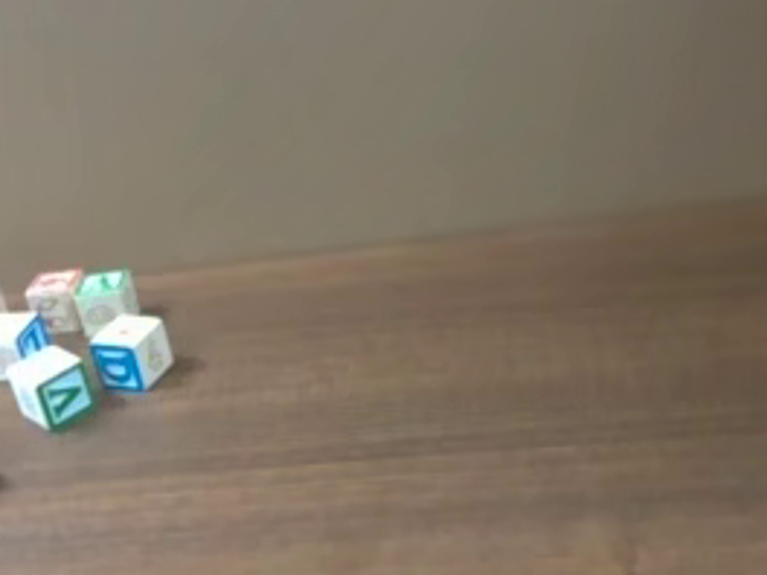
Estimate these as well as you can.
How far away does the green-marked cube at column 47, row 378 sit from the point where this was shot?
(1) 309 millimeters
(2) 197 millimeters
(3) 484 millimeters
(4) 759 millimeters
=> (3)
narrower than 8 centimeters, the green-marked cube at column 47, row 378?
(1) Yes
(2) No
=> (1)
